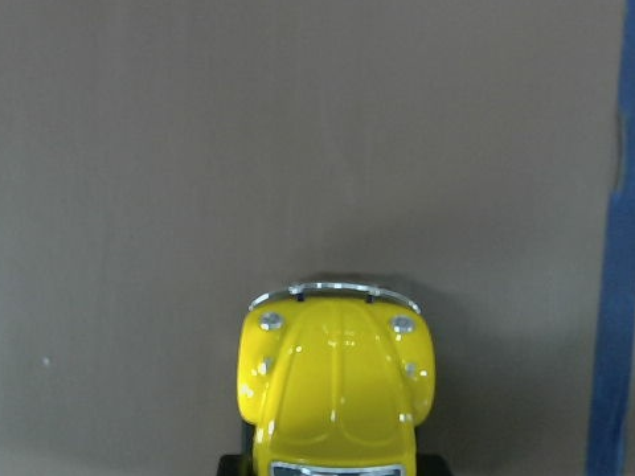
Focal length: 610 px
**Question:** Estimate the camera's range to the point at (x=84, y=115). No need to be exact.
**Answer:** Approx. 16 centimetres.

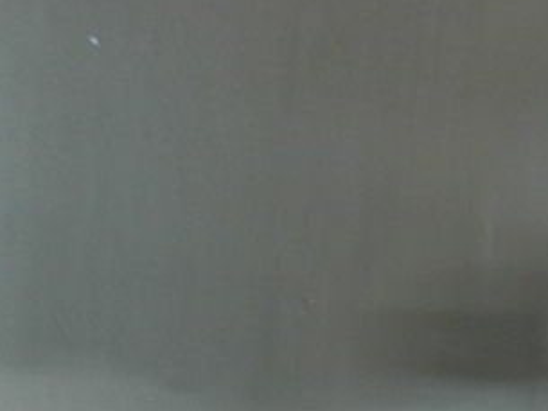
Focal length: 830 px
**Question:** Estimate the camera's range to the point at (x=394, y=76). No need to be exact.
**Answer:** Approx. 18 centimetres.

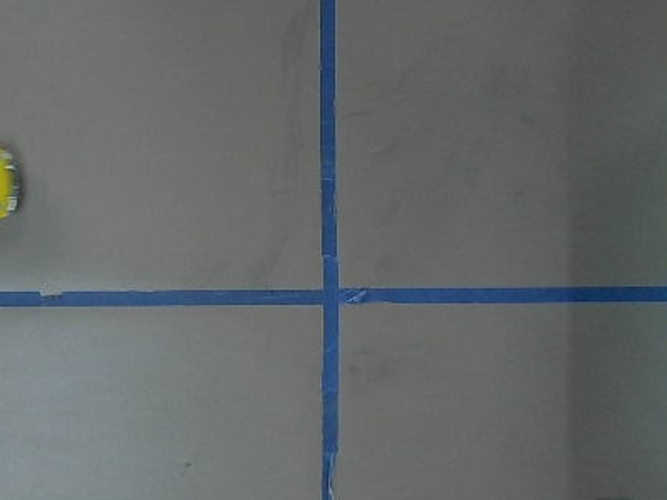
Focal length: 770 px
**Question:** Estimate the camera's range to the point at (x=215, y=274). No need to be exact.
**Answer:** Approx. 51 centimetres.

